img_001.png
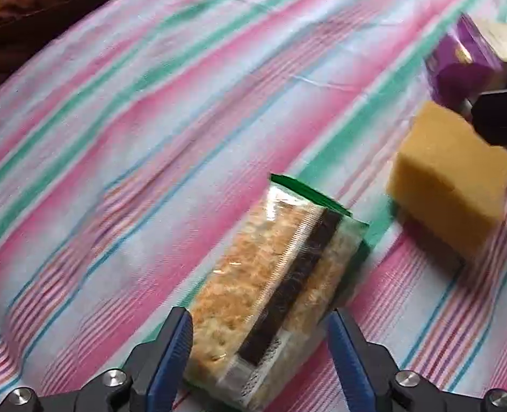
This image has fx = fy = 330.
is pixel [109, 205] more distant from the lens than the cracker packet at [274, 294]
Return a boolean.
true

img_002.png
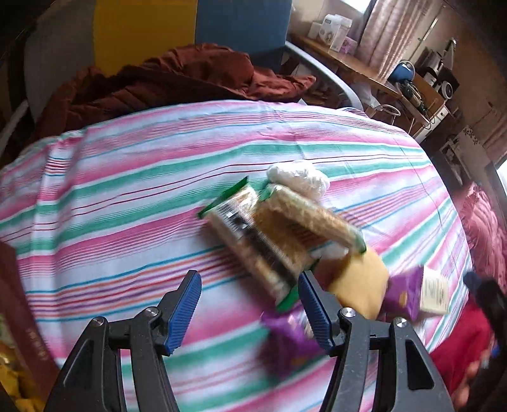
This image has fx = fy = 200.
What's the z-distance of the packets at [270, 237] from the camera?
Approximately 158 mm.

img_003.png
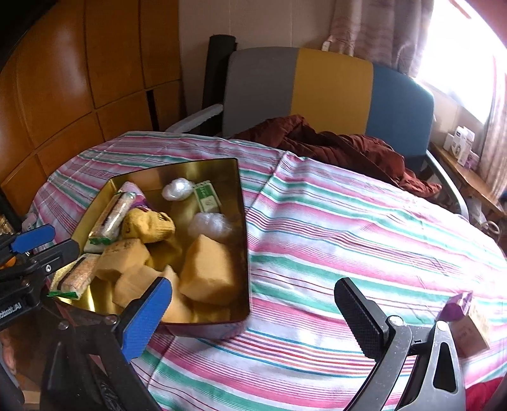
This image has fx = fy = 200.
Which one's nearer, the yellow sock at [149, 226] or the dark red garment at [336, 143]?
The yellow sock is closer to the camera.

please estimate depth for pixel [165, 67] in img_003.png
917 mm, roughly.

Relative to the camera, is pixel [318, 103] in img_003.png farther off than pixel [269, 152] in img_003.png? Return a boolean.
true

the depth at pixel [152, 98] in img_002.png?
263 mm.

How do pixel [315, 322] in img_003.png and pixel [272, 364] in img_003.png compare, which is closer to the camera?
Pixel [272, 364] in img_003.png is in front.

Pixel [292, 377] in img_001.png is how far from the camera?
The camera is 132 mm from pixel [292, 377] in img_001.png.

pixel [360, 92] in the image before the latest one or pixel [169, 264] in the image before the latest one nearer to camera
Pretty sure it's pixel [169, 264] in the image before the latest one.

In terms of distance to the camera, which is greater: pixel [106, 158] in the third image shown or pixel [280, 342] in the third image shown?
It would be pixel [106, 158] in the third image shown.

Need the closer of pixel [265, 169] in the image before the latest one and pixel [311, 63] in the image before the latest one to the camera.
That would be pixel [265, 169] in the image before the latest one.

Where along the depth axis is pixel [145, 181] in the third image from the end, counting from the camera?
Maybe 182 mm.

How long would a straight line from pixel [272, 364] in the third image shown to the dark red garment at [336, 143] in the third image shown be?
Best guess: 563 mm.

